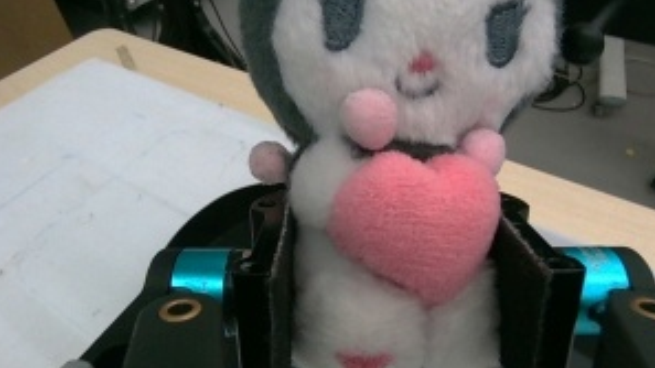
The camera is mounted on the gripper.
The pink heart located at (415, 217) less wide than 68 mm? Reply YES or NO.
YES
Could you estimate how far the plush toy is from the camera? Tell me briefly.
Depth: 74 mm.
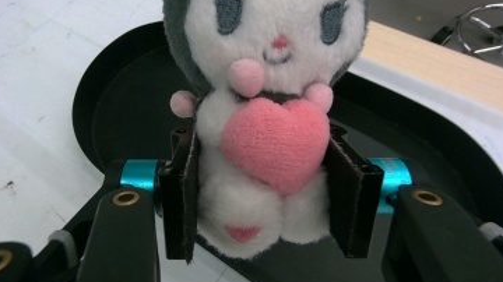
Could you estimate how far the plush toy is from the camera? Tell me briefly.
Depth: 75 mm.
